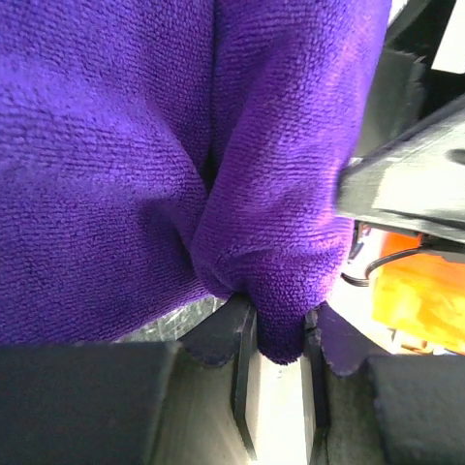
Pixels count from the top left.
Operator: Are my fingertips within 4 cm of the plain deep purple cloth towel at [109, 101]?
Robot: No.
